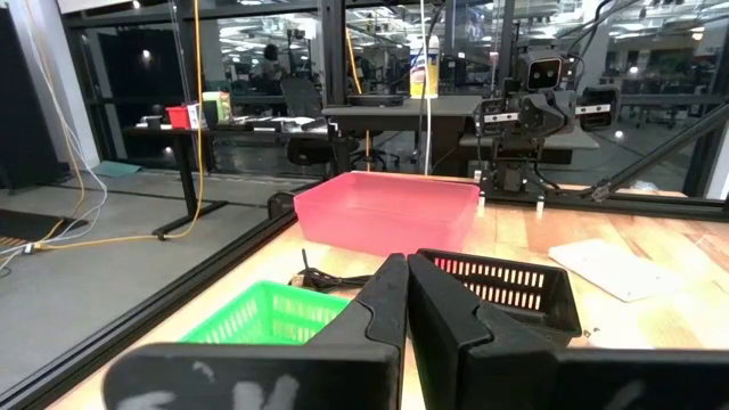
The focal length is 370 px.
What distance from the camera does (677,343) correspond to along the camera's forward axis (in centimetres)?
34.6

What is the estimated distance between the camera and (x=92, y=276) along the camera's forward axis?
214.2 centimetres

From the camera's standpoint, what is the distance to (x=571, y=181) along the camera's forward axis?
100.1 cm

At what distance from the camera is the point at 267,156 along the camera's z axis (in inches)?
156.87

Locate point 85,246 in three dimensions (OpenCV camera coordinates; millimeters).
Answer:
(-1964, 262, 2540)

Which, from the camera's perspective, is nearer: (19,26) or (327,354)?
(327,354)

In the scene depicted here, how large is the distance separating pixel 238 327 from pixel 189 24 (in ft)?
13.176

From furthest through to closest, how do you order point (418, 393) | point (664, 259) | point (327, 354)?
point (664, 259)
point (418, 393)
point (327, 354)

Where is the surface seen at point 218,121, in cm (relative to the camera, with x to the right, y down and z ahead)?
(-94.0, -55.0, 230.5)

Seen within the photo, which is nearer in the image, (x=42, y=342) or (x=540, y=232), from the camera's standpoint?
(x=540, y=232)

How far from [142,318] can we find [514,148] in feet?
2.068

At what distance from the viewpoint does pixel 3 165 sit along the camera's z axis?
362.7cm

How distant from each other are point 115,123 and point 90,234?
2118 millimetres

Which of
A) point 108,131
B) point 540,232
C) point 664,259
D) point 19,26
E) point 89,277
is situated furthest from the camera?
point 108,131

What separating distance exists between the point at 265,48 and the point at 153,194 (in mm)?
1829

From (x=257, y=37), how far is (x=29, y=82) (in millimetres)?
2444

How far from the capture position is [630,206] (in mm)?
659

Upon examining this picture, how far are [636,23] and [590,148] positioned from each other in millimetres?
3199

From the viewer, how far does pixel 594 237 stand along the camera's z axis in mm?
574

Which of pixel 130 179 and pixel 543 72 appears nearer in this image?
pixel 543 72

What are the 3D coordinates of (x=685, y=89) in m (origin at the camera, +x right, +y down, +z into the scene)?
(2.806, -1.058, 3.224)

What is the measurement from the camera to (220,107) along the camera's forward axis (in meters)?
2.310

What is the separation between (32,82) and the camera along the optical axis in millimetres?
3768
